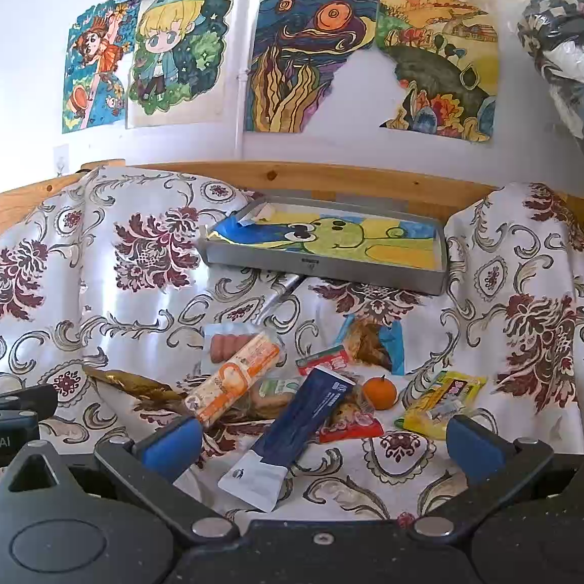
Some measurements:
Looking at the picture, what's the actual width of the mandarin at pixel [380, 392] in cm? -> 3.8 cm.
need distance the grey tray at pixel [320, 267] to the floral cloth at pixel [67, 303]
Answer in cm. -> 36.9 cm.
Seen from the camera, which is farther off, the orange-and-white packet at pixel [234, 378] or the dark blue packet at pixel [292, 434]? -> The orange-and-white packet.
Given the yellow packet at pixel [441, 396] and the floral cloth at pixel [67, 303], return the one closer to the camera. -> The yellow packet.
